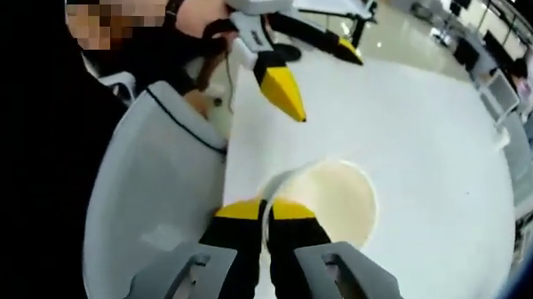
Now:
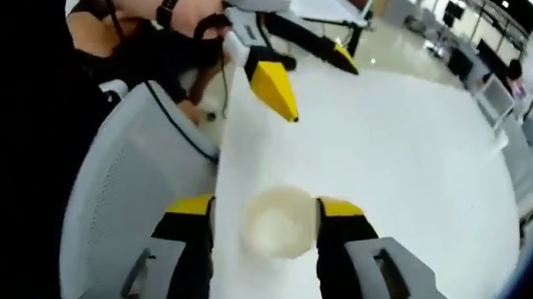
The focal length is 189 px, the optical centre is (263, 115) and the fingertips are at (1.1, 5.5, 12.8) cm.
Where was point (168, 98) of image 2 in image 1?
[175, 97]
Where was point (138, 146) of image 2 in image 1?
[150, 148]
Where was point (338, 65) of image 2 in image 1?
[342, 57]
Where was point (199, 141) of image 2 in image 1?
[207, 137]
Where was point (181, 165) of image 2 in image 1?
[191, 160]
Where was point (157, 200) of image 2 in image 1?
[168, 193]
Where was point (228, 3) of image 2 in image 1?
[233, 7]
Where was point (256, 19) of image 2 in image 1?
[260, 22]
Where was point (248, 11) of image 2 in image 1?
[252, 15]
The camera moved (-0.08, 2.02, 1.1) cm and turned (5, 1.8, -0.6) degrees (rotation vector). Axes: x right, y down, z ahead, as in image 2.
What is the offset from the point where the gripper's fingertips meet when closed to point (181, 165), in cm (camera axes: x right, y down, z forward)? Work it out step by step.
Same point in image 1: (191, 160)
Lens distortion: too large to triangulate
Depth by eye ~ 24.3 cm
Right of the camera ~ -11.6 cm
Down from the camera ~ 7.1 cm
Offset = (right, down, depth) - fingertips = (-11.6, 7.1, 24.3) - (1.1, 5.5, 12.8) = (-12.7, 1.6, 11.5) cm
If I closed now, would that point be between the fingertips? no
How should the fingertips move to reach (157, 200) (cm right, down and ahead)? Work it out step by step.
Same point in image 1: (168, 193)
Lens distortion: too large to triangulate
Depth by eye ~ 19.3 cm
Right of the camera ~ -13.4 cm
Down from the camera ~ 10.8 cm
Offset = (right, down, depth) - fingertips = (-13.4, 10.8, 19.3) - (1.1, 5.5, 12.8) = (-14.5, 5.3, 6.5) cm
If I closed now, would that point be between the fingertips? no
